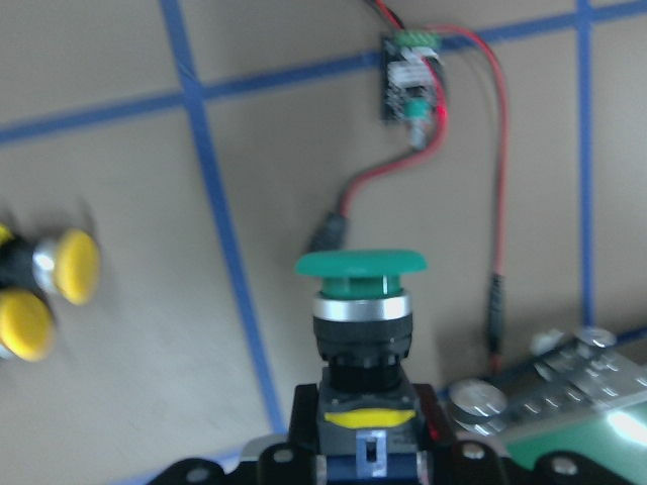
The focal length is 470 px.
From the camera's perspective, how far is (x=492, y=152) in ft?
1.039

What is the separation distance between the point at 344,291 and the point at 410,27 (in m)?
0.209

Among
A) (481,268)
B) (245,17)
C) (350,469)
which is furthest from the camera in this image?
(481,268)

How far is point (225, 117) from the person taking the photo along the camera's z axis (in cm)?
27.6

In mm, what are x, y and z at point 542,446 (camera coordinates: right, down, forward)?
(141, 132, 305)

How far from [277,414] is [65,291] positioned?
16.9 centimetres

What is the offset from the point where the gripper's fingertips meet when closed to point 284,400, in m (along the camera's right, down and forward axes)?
(-0.043, 0.057, 0.184)

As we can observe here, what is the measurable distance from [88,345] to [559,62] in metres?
0.359

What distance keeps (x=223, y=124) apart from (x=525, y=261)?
23.2cm

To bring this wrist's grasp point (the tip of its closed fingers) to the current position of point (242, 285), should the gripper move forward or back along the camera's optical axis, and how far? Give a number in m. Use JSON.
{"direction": "forward", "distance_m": 0.151}

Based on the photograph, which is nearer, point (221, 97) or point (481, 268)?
point (221, 97)

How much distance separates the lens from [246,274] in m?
0.309

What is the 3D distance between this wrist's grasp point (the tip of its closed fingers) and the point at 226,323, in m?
0.176

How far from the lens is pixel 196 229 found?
0.963 feet

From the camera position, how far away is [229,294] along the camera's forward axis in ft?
1.021

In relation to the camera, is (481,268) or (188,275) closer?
(188,275)

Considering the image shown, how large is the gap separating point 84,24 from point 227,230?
13.6cm

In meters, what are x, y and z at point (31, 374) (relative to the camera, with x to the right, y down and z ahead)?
(-0.190, 0.084, 0.301)

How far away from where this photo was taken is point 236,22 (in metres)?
0.262

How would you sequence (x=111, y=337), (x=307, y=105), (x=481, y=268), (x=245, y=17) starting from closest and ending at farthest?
(x=245, y=17) → (x=307, y=105) → (x=111, y=337) → (x=481, y=268)

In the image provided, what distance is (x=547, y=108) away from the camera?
12.44 inches

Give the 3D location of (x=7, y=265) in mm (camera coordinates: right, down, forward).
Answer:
(-186, 12, 273)

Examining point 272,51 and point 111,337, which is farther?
point 111,337

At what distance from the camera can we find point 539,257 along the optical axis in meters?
0.345

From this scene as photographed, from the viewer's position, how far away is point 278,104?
0.280 metres

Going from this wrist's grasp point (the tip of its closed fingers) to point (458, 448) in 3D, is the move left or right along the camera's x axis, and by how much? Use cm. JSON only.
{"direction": "right", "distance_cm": 2.0}

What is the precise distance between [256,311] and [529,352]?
0.698 feet
